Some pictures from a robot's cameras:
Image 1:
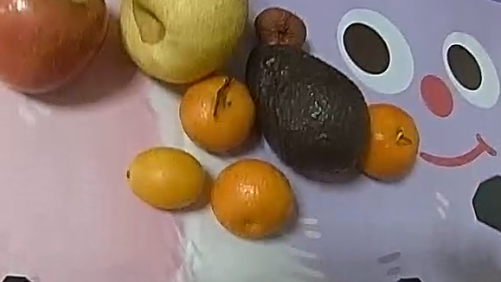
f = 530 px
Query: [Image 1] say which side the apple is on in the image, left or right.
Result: Left.
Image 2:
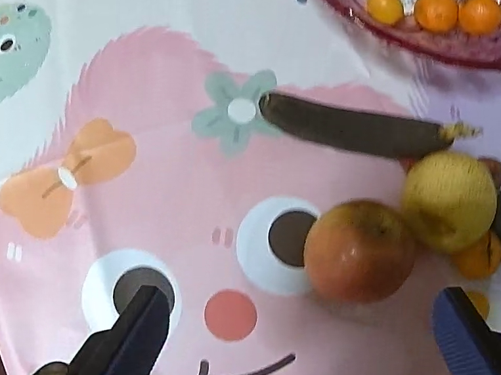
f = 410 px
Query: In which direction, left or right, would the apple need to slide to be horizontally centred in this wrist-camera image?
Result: Left.
